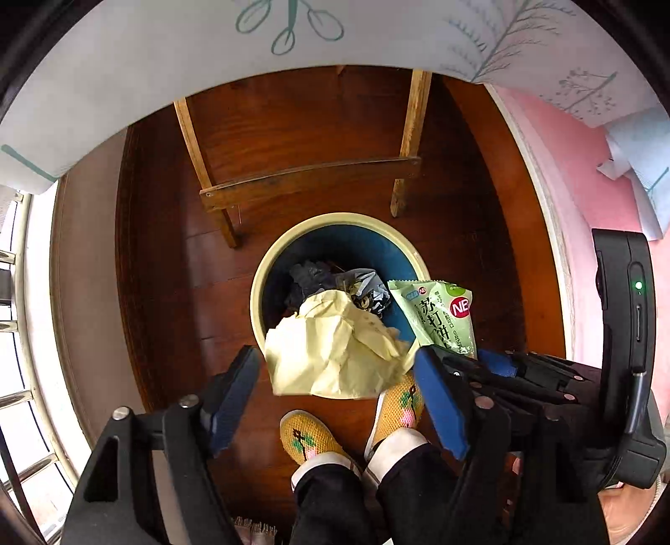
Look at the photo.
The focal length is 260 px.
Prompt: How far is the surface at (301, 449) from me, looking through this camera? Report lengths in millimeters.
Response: 455

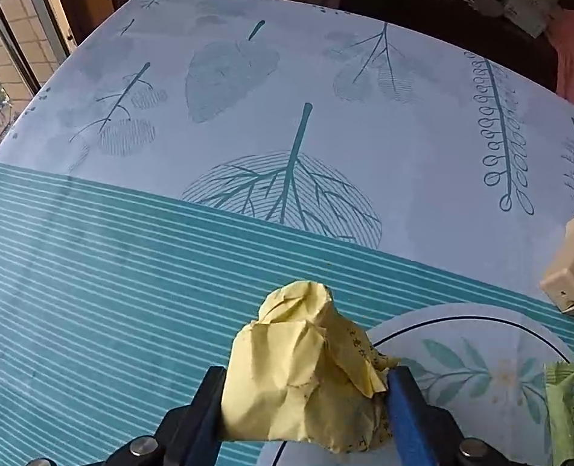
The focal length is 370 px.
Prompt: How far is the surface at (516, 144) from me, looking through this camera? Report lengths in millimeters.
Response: 203

